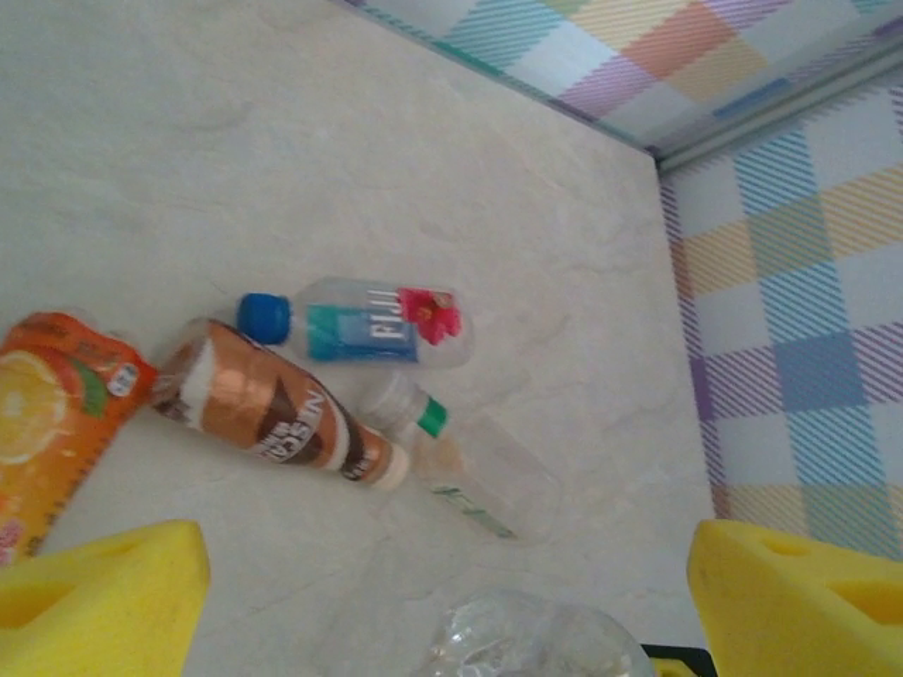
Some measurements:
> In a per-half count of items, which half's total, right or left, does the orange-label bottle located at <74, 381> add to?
left
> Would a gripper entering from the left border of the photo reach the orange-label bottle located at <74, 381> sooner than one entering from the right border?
yes
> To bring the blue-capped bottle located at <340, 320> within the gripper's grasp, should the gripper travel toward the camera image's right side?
no
